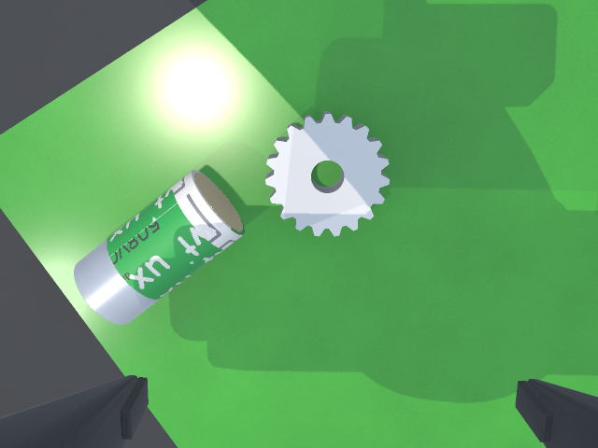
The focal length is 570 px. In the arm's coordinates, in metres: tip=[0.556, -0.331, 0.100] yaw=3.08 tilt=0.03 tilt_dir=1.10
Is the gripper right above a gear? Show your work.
Gear: at (337, 196)
Going straight down, the gripper lands at: (321, 286)
Offset right in the picture ≈ 0.004 m
Offset up in the picture ≈ 0.035 m
Picture right, in the arm's axes = (cos(yaw), sin(yaw)) = (cos(3.08), sin(3.08)) = (-0.998, 0.062)
Picture up, in the arm's axes = (-sin(yaw), cos(yaw)) = (-0.062, -0.998)
Move = offset right × picture right + offset up × picture up = 0.004 × (-0.998, 0.062) + 0.035 × (-0.062, -0.998) = (-0.006, -0.035) m
New position = tip + move = (0.556, -0.331) + (-0.006, -0.035) = (0.550, -0.366) m
Length of the move = √((-0.006)² + (-0.035)²) = 0.036 m
Lined up (within 0.02 m)? 0.036 ≥ 0.02, so no
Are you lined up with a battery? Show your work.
Battery: at (158, 249)
Going straight down, the gripper lands at: (321, 286)
Offset right in the picture ≈ -0.051 m
Offset up in the picture ≈ 0.020 m
Picture right, in the arm's axes = (cos(yaw), sin(yaw)) = (cos(3.08), sin(3.08)) = (-0.998, 0.062)
Picture up, in the arm's axes = (-sin(yaw), cos(yaw)) = (-0.062, -0.998)
Move = offset right × picture right + offset up × picture up = -0.051 × (-0.998, 0.062) + 0.020 × (-0.062, -0.998) = (0.050, -0.023) m
New position = tip + move = (0.556, -0.331) + (0.050, -0.023) = (0.606, -0.354) m
Length of the move = √(0.050² + (-0.023)²) = 0.055 m
Lined up (within 0.02 m)? 0.055 ≥ 0.02, so no
